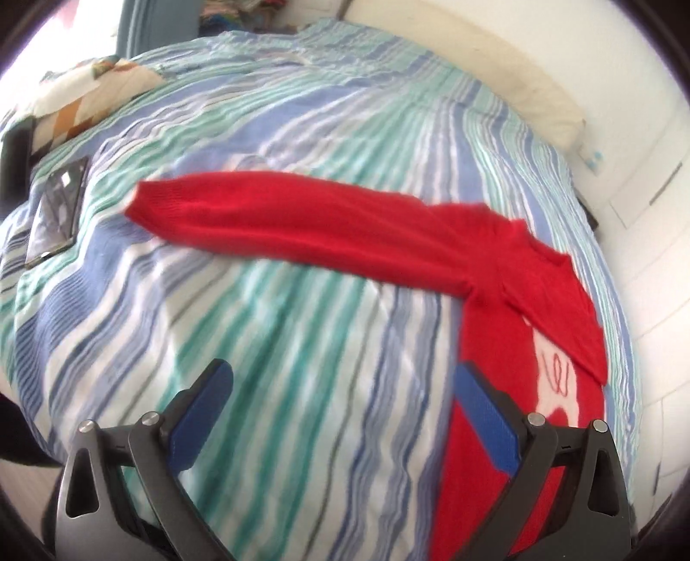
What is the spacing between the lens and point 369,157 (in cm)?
32.1

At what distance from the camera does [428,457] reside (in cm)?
15.1

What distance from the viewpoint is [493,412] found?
71mm

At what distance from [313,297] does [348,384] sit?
0.216 ft

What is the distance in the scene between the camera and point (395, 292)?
0.217 metres

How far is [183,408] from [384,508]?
0.456 ft

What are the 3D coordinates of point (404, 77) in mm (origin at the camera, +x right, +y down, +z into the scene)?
(272, -905, 868)

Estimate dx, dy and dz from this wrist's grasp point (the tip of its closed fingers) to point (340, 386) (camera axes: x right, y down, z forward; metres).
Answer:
(0.000, 0.030, 0.031)

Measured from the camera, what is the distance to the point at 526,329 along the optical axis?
0.253 metres

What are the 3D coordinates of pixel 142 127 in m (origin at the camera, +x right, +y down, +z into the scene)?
(-0.267, -0.211, 0.230)

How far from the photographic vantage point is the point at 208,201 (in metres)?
0.201

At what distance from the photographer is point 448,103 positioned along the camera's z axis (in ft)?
2.753

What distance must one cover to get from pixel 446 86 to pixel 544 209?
91.6 centimetres

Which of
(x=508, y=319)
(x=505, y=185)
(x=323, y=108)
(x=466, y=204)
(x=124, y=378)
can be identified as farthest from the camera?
(x=505, y=185)

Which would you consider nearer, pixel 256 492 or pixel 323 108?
pixel 256 492

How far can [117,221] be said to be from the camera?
0.160 m

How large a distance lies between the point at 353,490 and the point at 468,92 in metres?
1.530

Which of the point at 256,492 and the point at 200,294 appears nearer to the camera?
the point at 256,492

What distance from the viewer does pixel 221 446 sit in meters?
0.117

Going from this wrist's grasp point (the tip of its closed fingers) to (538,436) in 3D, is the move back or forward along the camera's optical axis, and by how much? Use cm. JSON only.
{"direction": "back", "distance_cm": 7.8}

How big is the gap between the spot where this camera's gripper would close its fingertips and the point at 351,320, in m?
0.061

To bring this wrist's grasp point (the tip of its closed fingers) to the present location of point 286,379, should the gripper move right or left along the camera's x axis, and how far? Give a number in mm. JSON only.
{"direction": "left", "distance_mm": 34}

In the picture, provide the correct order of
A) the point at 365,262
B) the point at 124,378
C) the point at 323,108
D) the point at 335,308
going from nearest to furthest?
the point at 124,378 → the point at 335,308 → the point at 365,262 → the point at 323,108

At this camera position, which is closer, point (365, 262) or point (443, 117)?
point (365, 262)

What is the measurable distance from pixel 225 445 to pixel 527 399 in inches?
10.48

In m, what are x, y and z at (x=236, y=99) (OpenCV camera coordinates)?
(-0.170, -0.297, 0.324)

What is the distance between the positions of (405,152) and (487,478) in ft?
1.403
